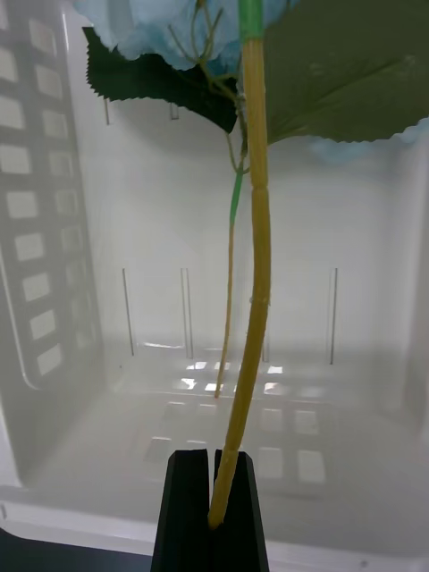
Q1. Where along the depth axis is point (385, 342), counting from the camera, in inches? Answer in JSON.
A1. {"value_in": 9.8}

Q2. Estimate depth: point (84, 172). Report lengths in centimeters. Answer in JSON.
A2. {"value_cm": 25.8}

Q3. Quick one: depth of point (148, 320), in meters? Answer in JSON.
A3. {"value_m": 0.281}

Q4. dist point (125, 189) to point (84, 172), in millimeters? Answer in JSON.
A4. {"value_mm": 34}

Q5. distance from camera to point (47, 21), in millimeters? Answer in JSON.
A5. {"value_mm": 221}

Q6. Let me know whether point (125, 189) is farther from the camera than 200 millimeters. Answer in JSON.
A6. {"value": true}

